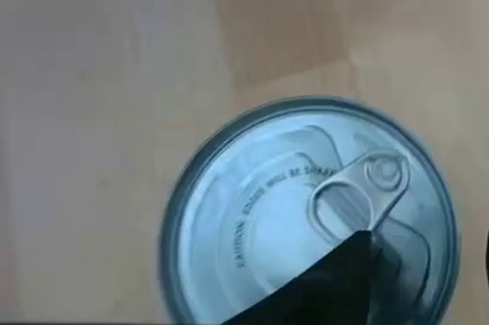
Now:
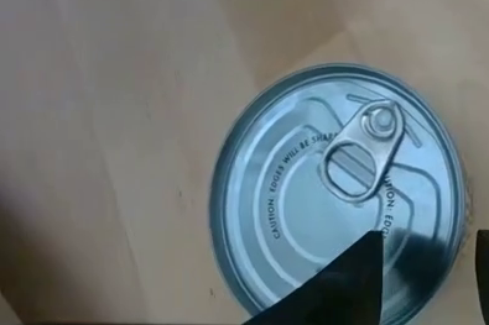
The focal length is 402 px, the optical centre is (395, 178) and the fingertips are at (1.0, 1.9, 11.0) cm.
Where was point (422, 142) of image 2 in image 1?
[423, 203]
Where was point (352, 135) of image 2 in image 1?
[351, 177]
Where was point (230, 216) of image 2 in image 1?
[186, 234]
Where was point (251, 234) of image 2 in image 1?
[208, 259]
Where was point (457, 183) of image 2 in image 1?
[450, 252]
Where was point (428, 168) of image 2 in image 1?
[423, 230]
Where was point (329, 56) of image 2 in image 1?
[324, 80]
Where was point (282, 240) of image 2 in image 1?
[246, 269]
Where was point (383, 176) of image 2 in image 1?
[376, 226]
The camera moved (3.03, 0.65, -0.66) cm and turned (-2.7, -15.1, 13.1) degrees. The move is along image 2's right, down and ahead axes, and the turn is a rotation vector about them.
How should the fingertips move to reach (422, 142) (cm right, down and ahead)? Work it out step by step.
Same point in image 1: (423, 203)
Lens distortion: small
Corrected for the turn = (423, 203) rotated by (2.7, 15.1, -13.1) degrees = (536, 165)
Shift in x = 536 - 422 = 114 px
Pixels from centre = 536 - 395 = 141 px
Depth = (focal length * move right - pixels from centre * move ahead) / shift = (402 * 3.03 - 141 * (-0.66)) / 114 = (1218.06 - (-93.06)) / 114 = 1311.12 / 114 = 11.5 cm
Right of the camera = (x - centre x) * depth / focal length = (422 - 395) * 11.5 / 402 = 0.8 cm
Down from the camera = (y - centre y) * depth / focal length = (142 - 178) * 11.5 / 402 = -1.0 cm
From the fingertips = (right, down, depth) - fingertips = (0.8, -1.0, 11.5) - (1.0, 1.9, 11.0) = (-0.2, -2.9, 0.5) cm
Between the fingers? no
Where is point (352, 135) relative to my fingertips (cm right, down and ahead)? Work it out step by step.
Same point in image 1: (351, 177)
Lens distortion: small
Corrected for the turn = (351, 177) rotated by (2.7, 15.1, -13.1) degrees = (455, 156)
Shift in x = 455 - 352 = 103 px
Pixels from centre = 455 - 395 = 60 px
Depth = (focal length * move right - pixels from centre * move ahead) / shift = (402 * 3.03 - 60 * (-0.66)) / 103 = (1218.06 - (-39.6)) / 103 = 1257.66 / 103 = 12.2 cm
Right of the camera = (x - centre x) * depth / focal length = (352 - 395) * 12.2 / 402 = -1.3 cm
Down from the camera = (y - centre y) * depth / focal length = (135 - 178) * 12.2 / 402 = -1.3 cm
From the fingertips = (right, down, depth) - fingertips = (-1.3, -1.3, 12.2) - (1.0, 1.9, 11.0) = (-2.3, -3.2, 1.2) cm
Between the fingers? no
